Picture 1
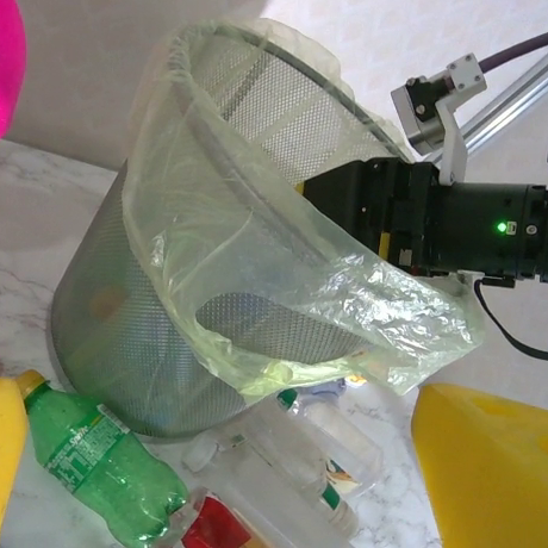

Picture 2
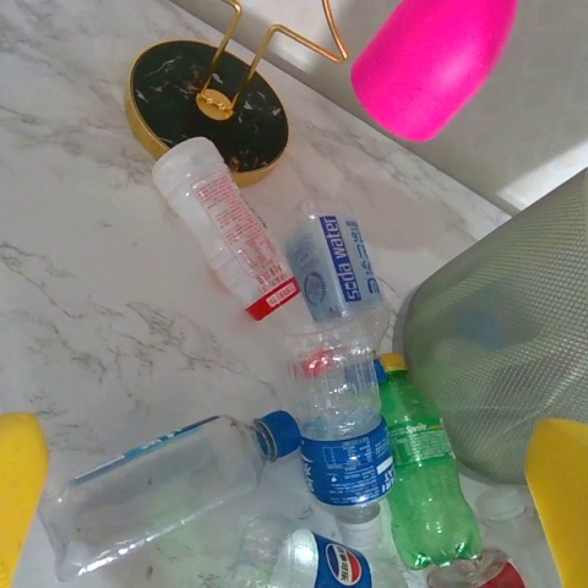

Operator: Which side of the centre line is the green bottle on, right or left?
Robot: Right
